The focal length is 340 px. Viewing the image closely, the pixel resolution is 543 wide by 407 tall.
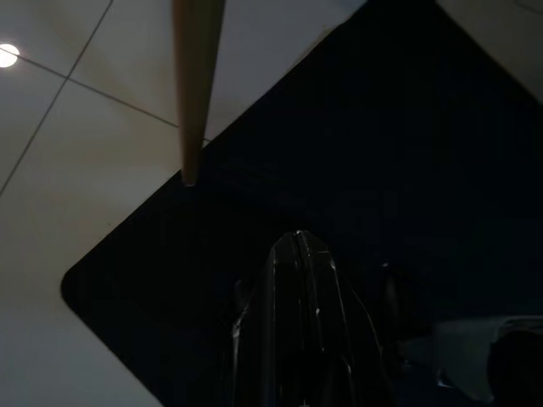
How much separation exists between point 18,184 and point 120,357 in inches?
14.71

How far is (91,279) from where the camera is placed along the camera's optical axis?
1.952ft

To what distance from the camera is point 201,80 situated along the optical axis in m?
0.330

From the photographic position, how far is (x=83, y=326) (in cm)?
58.0

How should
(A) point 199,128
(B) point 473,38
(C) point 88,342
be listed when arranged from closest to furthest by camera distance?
(A) point 199,128 → (C) point 88,342 → (B) point 473,38

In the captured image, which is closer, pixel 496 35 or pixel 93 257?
pixel 93 257

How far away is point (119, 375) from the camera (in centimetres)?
57.6

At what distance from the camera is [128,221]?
61.9cm

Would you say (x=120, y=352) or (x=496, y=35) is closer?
(x=120, y=352)

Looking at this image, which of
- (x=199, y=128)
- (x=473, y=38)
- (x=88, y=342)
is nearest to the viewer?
(x=199, y=128)

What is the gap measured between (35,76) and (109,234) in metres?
0.353

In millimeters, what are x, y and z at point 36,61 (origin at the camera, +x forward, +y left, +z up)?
(653, 469, 282)

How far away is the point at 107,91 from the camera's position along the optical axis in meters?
0.656

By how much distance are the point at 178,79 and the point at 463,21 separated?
80.2cm

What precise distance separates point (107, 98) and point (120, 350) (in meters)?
0.477

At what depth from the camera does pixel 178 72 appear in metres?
0.319

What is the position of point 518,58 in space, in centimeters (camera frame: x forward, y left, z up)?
(81.4, -61.1, 35.7)

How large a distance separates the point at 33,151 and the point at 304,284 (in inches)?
28.66

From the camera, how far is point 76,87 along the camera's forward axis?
653 millimetres

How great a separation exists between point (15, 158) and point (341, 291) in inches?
29.56

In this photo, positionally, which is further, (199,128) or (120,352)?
(120,352)

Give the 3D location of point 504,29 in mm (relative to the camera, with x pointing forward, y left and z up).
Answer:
(816, -577, 432)

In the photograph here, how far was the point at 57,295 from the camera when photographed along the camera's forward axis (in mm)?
584
